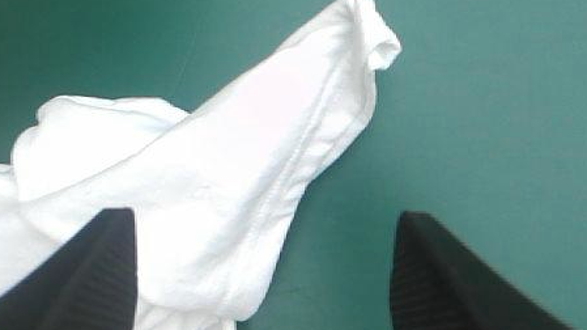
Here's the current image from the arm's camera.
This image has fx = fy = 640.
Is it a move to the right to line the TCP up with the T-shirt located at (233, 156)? No.
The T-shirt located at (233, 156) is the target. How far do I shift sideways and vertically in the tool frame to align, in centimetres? Left: 1.3 centimetres, down: 6.6 centimetres.
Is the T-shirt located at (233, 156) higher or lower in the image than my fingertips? Higher.
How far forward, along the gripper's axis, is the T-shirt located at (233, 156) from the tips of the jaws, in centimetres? Around 17.1 centimetres.
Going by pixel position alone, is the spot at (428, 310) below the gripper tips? Yes.
